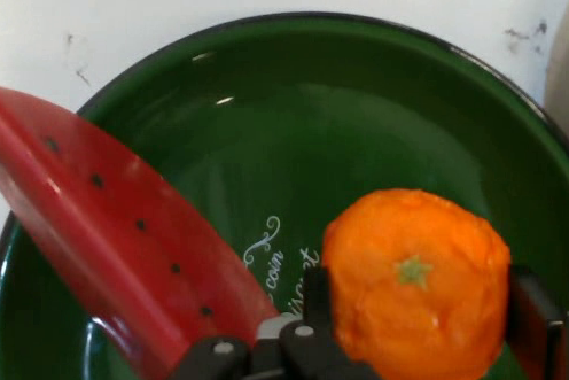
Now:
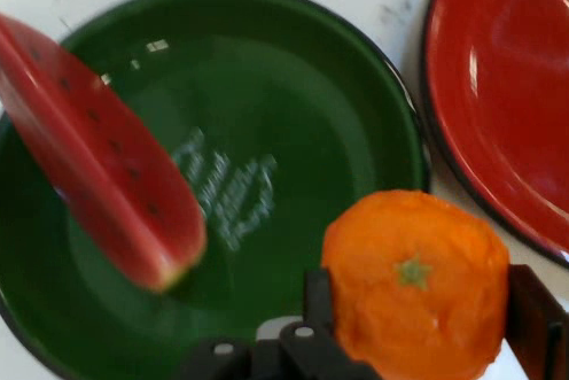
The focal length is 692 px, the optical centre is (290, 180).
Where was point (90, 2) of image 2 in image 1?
[113, 48]
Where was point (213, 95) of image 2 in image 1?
[290, 167]
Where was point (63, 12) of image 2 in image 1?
[80, 60]
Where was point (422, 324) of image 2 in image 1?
moved
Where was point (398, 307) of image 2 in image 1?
moved
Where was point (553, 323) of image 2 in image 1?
on the gripper
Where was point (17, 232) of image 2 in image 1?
out of view
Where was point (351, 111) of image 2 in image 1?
[486, 183]
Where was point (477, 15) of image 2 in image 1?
out of view
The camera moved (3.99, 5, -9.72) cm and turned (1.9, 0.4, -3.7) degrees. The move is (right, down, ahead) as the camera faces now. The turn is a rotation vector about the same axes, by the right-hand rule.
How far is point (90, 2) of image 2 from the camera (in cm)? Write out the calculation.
Same point in image 1: (113, 48)
Lens distortion: small
With the camera's turn undone = (113, 48) rotated by (-1.9, -0.4, 3.7) degrees = (117, 60)
Disparity in y = 60 - 2 = 58 px
Pixels from centre = 60 - 180 = -120 px
Depth = (focal length * move down - pixels from centre * move ahead) / disparity = (692 * 5 - (-120) * (-9.72)) / 58 = (3460 - 1166.4) / 58 = 2293.6 / 58 = 39.5 cm
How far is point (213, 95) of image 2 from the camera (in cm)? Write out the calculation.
Same point in image 1: (290, 167)
Lens distortion: small
With the camera's turn undone = (290, 167) rotated by (-1.9, -0.4, 3.7) degrees = (285, 190)
Disparity in y = 190 - 95 = 95 px
Pixels from centre = 190 - 180 = 10 px
Depth = (focal length * move down - pixels from centre * move ahead) / disparity = (692 * 5 - 10 * (-9.72)) / 95 = (3460 - (-97.2)) / 95 = 3557.2 / 95 = 37.4 cm
